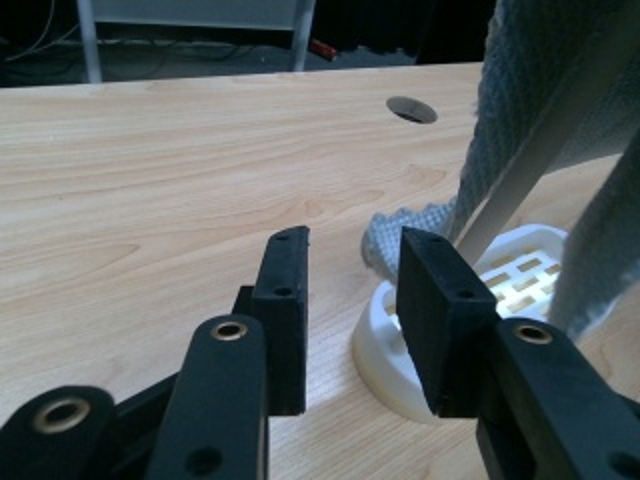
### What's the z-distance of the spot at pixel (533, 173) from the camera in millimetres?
117 mm

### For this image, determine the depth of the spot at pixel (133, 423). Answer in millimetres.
60 mm

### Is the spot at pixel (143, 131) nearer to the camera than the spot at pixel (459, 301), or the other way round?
the spot at pixel (459, 301)

